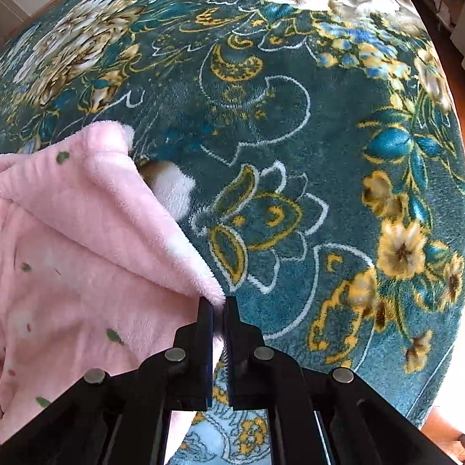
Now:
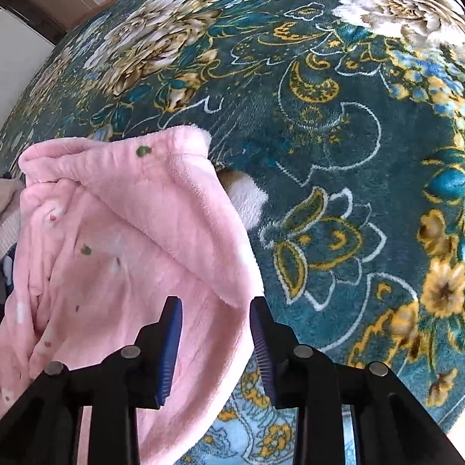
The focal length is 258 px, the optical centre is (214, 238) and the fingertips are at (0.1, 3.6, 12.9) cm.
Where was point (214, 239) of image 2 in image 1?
[140, 235]
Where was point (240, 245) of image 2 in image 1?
[170, 236]
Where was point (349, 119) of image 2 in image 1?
[275, 92]
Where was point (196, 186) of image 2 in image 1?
[111, 184]
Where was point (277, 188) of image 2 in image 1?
[204, 172]
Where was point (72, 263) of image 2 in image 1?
[15, 284]
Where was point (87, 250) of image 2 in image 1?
[27, 268]
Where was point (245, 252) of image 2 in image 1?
[178, 244]
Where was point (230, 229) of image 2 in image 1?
[153, 221]
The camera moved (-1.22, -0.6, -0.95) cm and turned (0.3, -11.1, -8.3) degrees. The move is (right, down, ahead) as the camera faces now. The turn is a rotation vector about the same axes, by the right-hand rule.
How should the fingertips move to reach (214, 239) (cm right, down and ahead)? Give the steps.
Match in image 1: (140, 235)
Lens distortion: too large to triangulate
Depth ~ 15.7 cm
Right of the camera = (x - centre x) * depth / focal length = (214 - 214) * 15.7 / 258 = 0.0 cm
Down from the camera = (y - centre y) * depth / focal length = (239 - 238) * 15.7 / 258 = 0.1 cm
From the fingertips = (right, down, depth) - fingertips = (0.0, 0.1, 15.7) - (0.1, 3.6, 12.9) = (-0.1, -3.5, 2.8) cm
Between the fingers? no
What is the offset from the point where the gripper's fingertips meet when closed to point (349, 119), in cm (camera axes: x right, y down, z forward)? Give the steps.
Match in image 1: (275, 92)
Lens distortion: too large to triangulate
Depth ~ 16.1 cm
Right of the camera ~ 10.3 cm
Down from the camera ~ -9.1 cm
From the fingertips = (right, down, depth) - fingertips = (10.3, -9.1, 16.1) - (0.1, 3.6, 12.9) = (10.2, -12.7, 3.2) cm
Between the fingers? no
